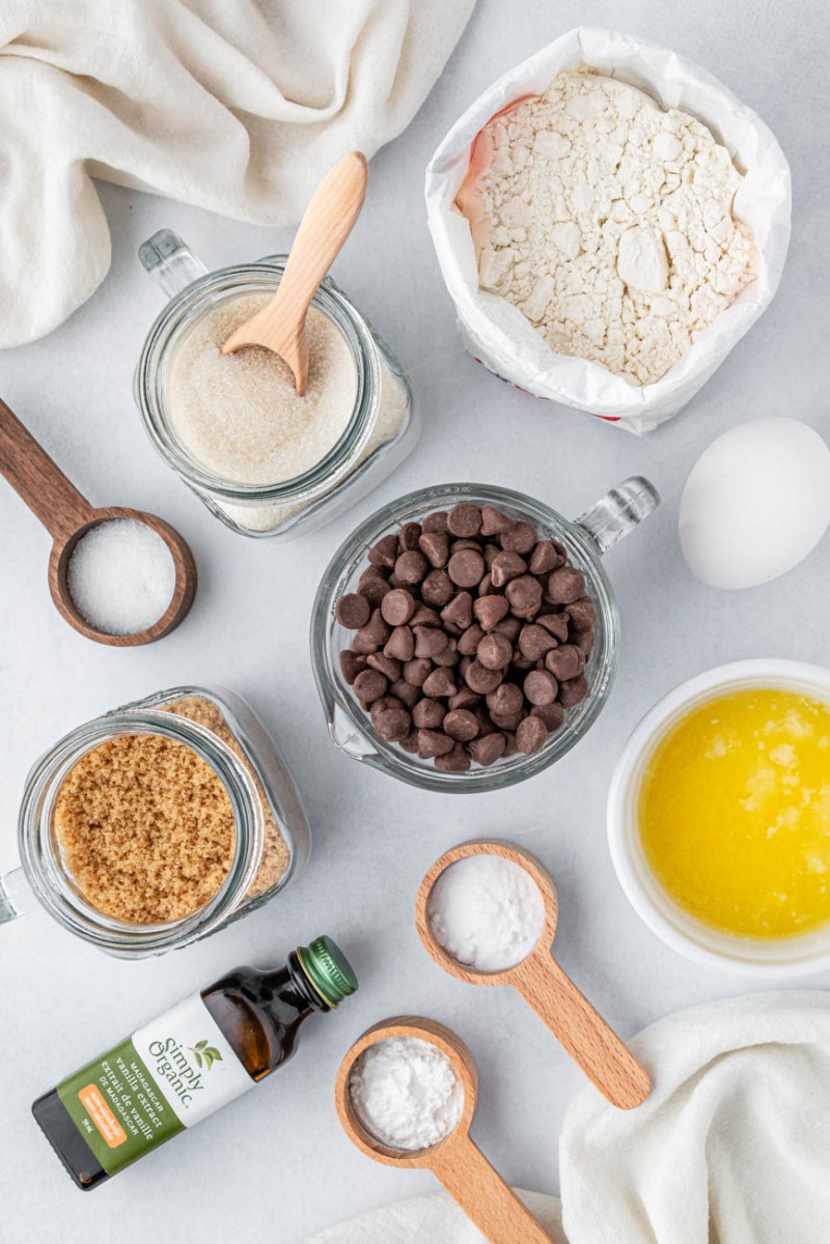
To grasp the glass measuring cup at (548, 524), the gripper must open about 0.104m.
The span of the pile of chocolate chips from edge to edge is 0.088m.
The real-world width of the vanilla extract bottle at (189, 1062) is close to 0.040m.
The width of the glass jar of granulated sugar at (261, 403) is 0.082m.
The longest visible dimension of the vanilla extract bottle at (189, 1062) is 0.128m.
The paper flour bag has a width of 0.124m.
